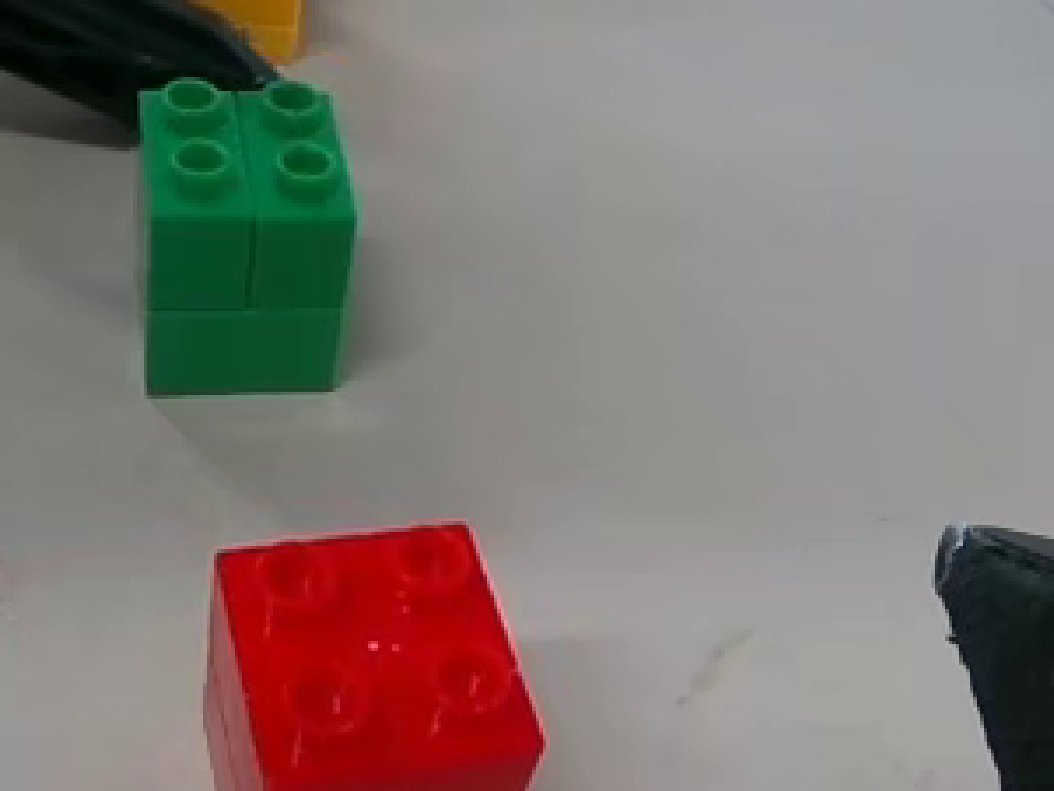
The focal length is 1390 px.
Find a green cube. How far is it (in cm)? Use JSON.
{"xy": [295, 155], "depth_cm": 20.6}
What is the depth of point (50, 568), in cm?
19.6
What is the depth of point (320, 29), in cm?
28.4
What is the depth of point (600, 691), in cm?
18.9
